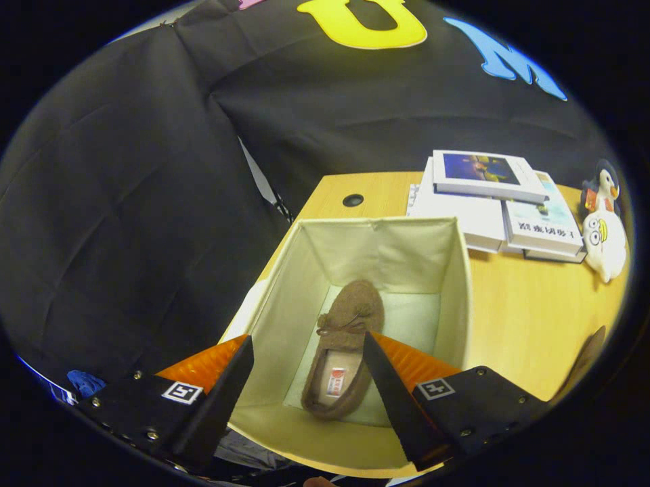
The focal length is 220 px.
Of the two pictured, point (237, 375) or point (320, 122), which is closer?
point (237, 375)

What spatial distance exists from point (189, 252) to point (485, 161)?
87.6cm

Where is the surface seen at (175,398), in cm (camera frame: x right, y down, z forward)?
(-5.6, 6.8, 4.9)

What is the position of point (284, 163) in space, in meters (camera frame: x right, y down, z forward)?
(-0.147, -0.351, 0.783)

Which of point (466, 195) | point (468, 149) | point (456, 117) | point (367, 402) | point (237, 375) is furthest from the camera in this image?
point (468, 149)

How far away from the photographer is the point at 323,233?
26.9cm

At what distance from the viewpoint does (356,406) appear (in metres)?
0.218

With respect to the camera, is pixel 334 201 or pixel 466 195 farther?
pixel 334 201

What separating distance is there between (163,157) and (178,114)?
185 millimetres

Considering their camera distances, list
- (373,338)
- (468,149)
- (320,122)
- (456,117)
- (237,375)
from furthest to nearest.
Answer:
(320,122) > (468,149) > (456,117) > (373,338) > (237,375)

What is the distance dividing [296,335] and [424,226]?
0.736 feet

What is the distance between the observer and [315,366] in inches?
10.42

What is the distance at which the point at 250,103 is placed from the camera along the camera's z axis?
58.7cm

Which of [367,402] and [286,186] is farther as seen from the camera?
[286,186]

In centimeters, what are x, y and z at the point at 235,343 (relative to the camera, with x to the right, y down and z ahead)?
(-5.6, 7.3, 11.9)

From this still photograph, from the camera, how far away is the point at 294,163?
2.520 feet

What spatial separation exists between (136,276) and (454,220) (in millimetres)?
751

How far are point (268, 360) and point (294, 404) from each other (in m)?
0.122

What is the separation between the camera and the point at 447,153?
0.417 meters

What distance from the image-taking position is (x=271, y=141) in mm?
714

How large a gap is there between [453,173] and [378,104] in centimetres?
33.5

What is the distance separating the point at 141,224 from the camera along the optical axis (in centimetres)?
48.3

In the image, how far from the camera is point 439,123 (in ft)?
1.548
